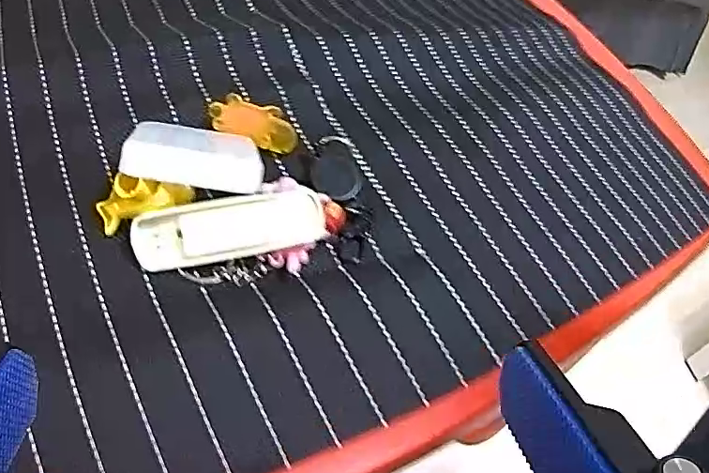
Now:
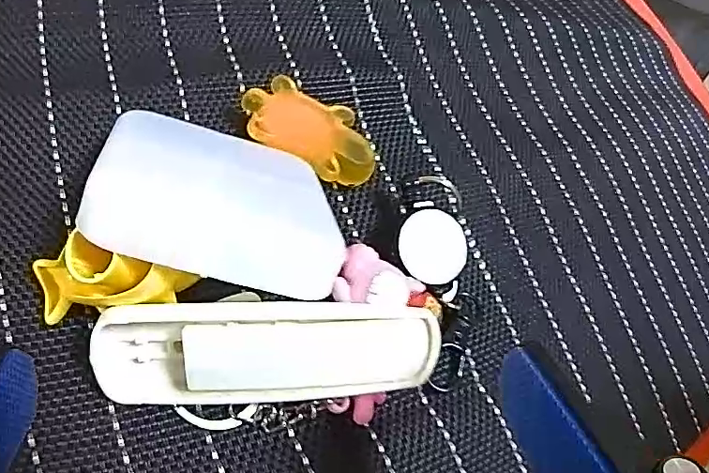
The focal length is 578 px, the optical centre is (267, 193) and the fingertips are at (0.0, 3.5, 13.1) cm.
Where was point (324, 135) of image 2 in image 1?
[260, 123]
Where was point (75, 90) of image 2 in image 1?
[109, 118]
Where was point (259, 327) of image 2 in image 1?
[220, 212]
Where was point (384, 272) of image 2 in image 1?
[300, 188]
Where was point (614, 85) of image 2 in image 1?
[511, 70]
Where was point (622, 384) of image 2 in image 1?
[509, 264]
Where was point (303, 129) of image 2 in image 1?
[247, 121]
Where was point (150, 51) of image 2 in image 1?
[151, 90]
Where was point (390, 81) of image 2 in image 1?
[309, 90]
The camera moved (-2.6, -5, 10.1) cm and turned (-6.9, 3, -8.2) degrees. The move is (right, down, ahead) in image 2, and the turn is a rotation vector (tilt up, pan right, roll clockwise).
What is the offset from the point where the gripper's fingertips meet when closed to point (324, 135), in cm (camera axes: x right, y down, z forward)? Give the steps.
Match in image 1: (260, 123)
Lens distortion: small
Corrected for the turn = (260, 123) rotated by (6.9, -3, 8.2) degrees = (245, 49)
Disparity in y = 49 − 135 = -86 px
Pixels from centre = 49 − 193 = -144 px
Depth = (focal length × move down − pixels from centre × move ahead) ÷ disparity = (578 × (-5) − (-144) × 10.1) ÷ (-86) = (-2890 − (-1454.4)) ÷ (-86) = -1435.6 ÷ (-86) = 16.7 cm
Right of the camera = (x − centre x) × depth ÷ focal length = (324 − 267) × 16.7 ÷ 578 = 1.6 cm
Down from the camera = (y − centre y) × depth ÷ focal length = (135 − 193) × 16.7 ÷ 578 = -1.7 cm
Offset = (right, down, depth) − fingertips = (1.6, -1.7, 16.7) − (0.0, 3.5, 13.1) = (1.6, -5.2, 3.6) cm
Would the fingertips close on that exact spot? no
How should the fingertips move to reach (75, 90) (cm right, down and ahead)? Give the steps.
Match in image 1: (109, 118)
Lens distortion: small
Corrected for the turn = (109, 118) rotated by (6.9, -3, 8.2) degrees = (89, 19)
Disparity in y = 19 − 90 = -71 px
Pixels from centre = 19 − 193 = -174 px
Depth = (focal length × move down − pixels from centre × move ahead) ÷ disparity = (578 × (-5) − (-174) × 10.1) ÷ (-71) = (-2890 − (-1757.4)) ÷ (-71) = -1132.6 ÷ (-71) = 16.0 cm
Right of the camera ≈ -5.6 cm
Down from the camera ≈ -3.0 cm
Offset = (right, down, depth) − fingertips = (-5.6, -3.0, 16.0) − (0.0, 3.5, 13.1) = (-5.6, -6.5, 2.9) cm
Would the fingertips close on that exact spot? no
